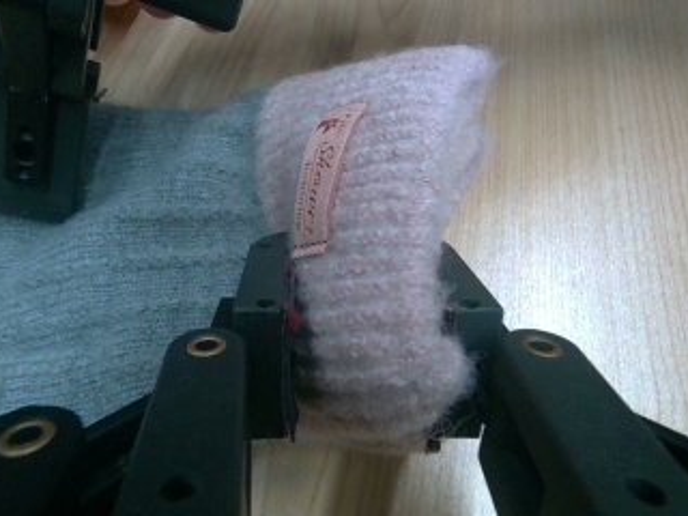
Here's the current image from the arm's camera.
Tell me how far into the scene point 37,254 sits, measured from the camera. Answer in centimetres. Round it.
Roughly 12 centimetres.
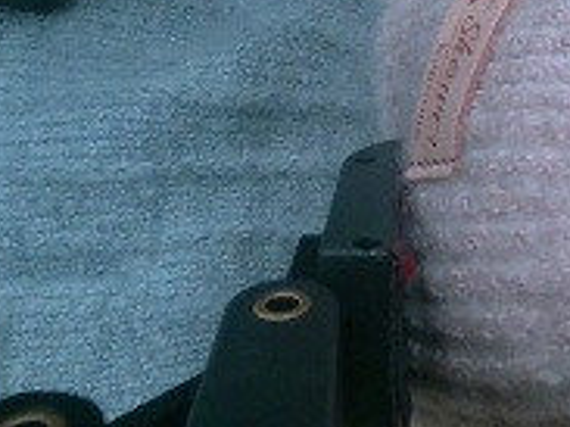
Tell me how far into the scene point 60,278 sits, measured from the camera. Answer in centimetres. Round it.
Roughly 13 centimetres.
